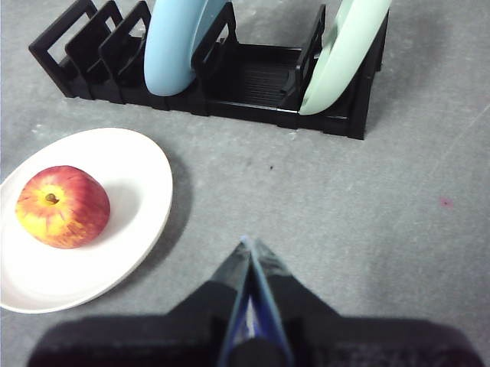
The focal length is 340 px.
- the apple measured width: 7.3 cm.
